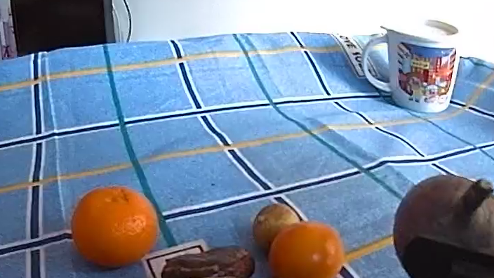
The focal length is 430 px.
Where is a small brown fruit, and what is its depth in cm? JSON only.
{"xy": [274, 217], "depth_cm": 22.4}
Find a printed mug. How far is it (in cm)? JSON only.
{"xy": [422, 52], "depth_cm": 40.3}
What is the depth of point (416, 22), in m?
0.449
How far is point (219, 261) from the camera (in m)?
0.188
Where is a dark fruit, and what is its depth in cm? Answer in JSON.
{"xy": [450, 207], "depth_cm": 13.7}
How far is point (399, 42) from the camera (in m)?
0.417
